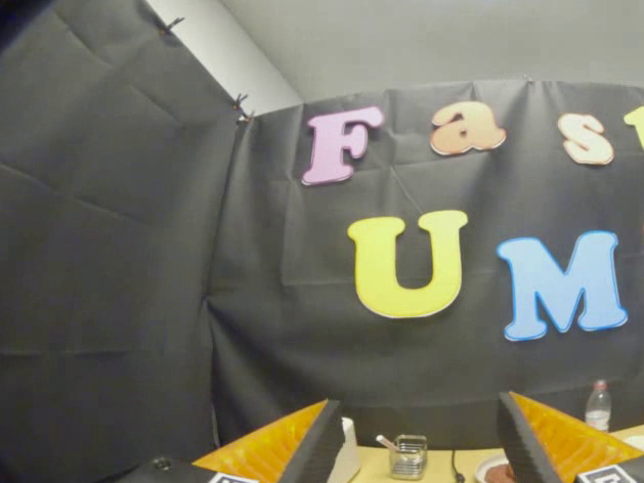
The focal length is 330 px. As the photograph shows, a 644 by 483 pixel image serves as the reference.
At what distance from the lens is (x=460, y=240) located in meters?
0.88

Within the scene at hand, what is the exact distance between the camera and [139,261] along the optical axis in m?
0.89

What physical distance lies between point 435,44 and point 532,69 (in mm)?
891

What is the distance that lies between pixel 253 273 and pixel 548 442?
106.9cm

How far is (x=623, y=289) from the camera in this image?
0.61 meters

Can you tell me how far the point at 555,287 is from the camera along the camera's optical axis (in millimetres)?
713

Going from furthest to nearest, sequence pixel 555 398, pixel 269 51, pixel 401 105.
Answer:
1. pixel 269 51
2. pixel 401 105
3. pixel 555 398

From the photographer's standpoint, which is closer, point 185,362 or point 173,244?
point 185,362

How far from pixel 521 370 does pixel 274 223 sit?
0.95m

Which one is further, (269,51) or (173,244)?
(269,51)

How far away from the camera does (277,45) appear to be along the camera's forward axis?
2401mm

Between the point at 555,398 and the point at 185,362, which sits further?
the point at 185,362

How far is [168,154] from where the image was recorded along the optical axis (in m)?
1.08

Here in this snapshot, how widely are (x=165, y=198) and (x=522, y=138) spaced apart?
123.8 cm

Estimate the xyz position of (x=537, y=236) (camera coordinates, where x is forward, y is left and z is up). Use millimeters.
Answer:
(783, -603, 22)

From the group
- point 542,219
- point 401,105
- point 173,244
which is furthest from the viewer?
point 401,105

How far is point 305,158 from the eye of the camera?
4.026 feet

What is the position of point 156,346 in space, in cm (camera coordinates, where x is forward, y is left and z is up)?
(83.4, 51.0, -32.6)

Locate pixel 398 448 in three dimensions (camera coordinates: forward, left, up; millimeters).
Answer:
(607, -144, -548)

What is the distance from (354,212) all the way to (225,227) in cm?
51.3

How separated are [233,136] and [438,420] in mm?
1513

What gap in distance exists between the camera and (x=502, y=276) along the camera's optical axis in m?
0.79

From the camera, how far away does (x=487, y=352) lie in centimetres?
73.6
